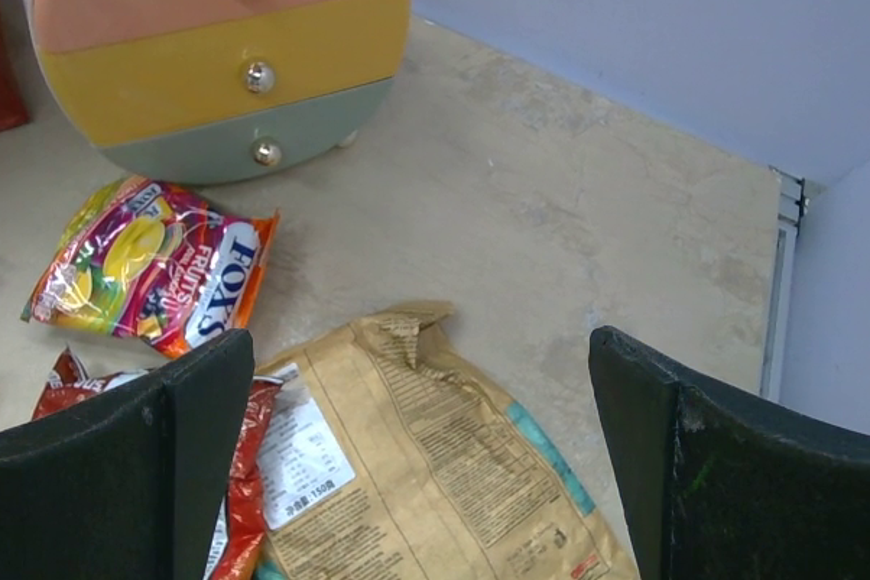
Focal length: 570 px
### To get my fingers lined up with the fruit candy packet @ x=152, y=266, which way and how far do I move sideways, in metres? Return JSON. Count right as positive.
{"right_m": -0.190}

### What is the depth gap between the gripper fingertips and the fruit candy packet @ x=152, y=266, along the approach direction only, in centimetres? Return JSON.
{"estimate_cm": 17.4}

